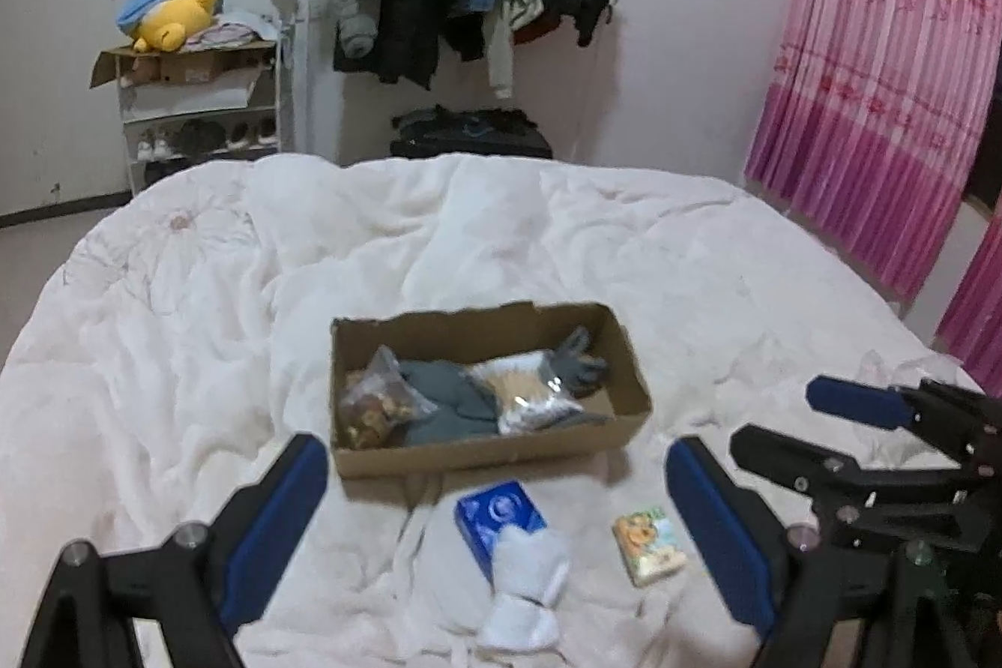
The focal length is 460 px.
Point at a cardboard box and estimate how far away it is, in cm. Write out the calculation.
Pixel: (466, 336)
Endpoints: (480, 309), (495, 465)
Apparent span = sqrt((495 - 480)^2 + (465 - 309)^2) = 157 px
True span: about 13.9 cm
Distance = focal length * true span / apparent span = 460 * 13.9 / 157 = 40.7 cm
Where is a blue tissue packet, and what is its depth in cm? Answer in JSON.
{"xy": [487, 512], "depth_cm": 32.4}
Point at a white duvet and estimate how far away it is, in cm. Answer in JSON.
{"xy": [166, 363], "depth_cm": 44.0}
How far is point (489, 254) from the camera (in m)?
0.594
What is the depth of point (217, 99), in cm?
143.4
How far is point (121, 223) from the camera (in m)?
0.577
